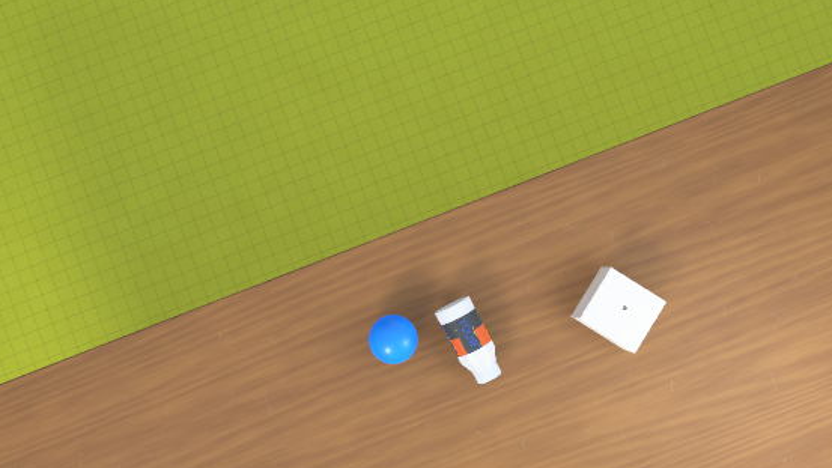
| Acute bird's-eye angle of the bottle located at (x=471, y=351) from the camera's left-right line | 63° |
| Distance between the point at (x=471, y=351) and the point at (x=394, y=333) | 9.1 cm |
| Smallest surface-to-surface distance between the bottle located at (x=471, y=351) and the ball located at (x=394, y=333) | 2.9 cm |
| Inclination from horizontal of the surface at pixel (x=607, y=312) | 0° |
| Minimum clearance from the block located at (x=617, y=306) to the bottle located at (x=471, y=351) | 10.1 cm |
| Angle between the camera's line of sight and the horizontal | 87° |
